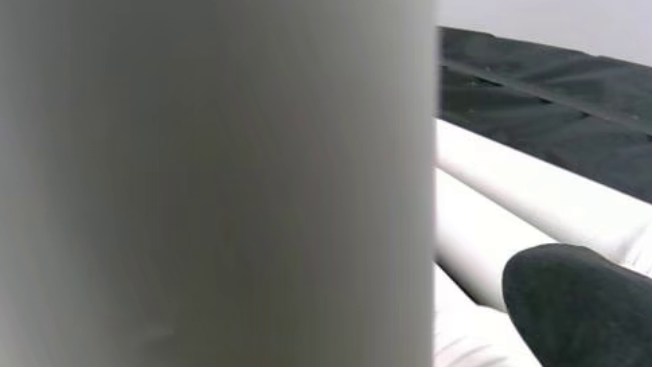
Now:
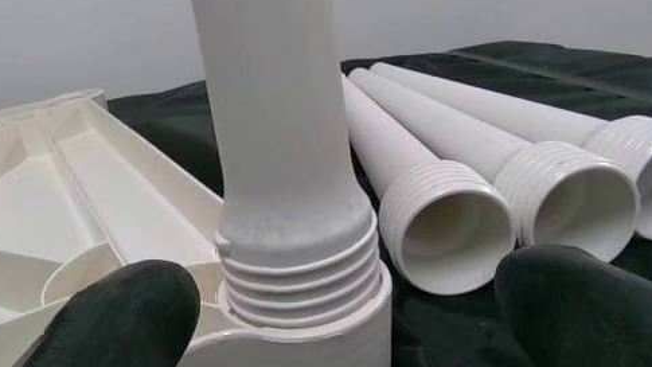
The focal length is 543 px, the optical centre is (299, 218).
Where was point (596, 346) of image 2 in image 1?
on the gripper
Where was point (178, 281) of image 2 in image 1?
on the gripper
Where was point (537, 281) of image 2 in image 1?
on the gripper
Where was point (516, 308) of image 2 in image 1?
on the gripper
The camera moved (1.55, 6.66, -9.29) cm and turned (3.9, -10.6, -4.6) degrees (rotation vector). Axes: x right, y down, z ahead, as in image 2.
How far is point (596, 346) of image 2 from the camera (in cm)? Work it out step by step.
In image 1: it moves with the camera, so can't triangulate
Estimated depth ≈ 7.1 cm
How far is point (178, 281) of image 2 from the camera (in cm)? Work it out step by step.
In image 1: it moves with the camera, so can't triangulate
Estimated depth ≈ 9.3 cm
